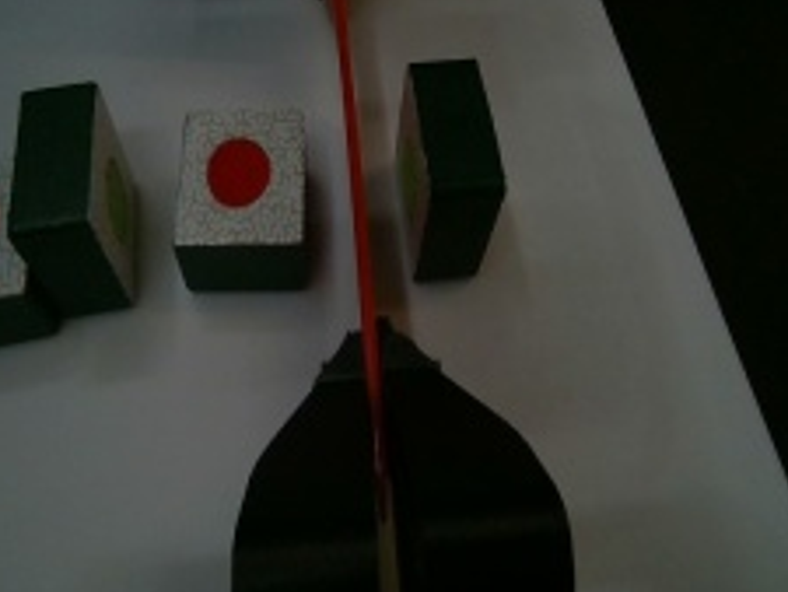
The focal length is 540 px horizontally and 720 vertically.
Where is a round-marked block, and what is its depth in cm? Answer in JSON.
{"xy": [239, 211], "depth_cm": 14.7}
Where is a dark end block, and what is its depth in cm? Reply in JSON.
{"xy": [450, 166], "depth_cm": 13.8}
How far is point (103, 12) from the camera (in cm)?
19.6
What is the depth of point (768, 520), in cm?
14.7
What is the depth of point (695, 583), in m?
0.141
